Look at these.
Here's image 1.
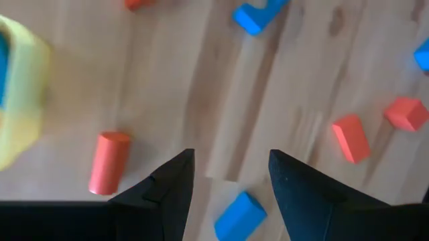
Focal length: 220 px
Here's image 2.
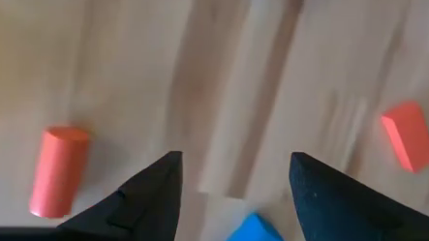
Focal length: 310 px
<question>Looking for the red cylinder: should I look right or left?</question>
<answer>left</answer>
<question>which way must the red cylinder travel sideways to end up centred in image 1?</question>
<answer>right</answer>
